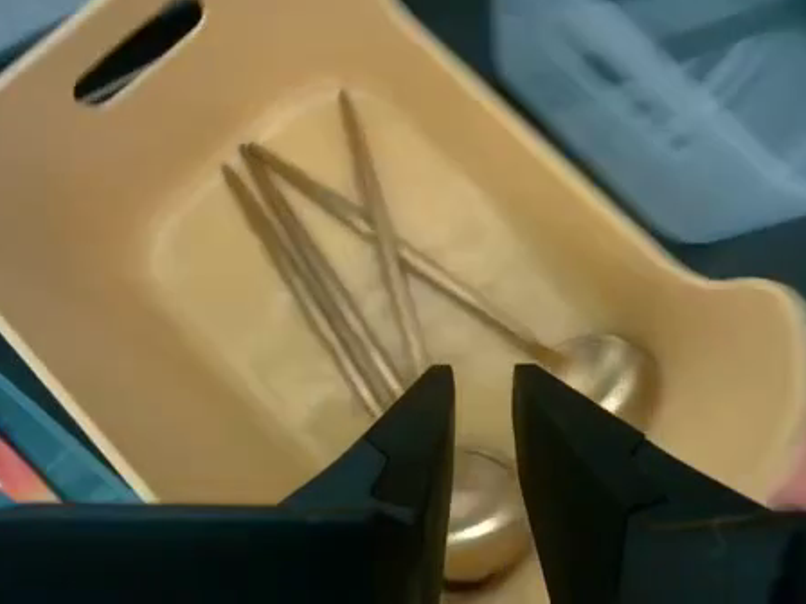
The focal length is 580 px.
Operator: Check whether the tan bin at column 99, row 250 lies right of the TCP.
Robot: no
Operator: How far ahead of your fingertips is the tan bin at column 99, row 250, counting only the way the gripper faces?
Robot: 8.9 cm
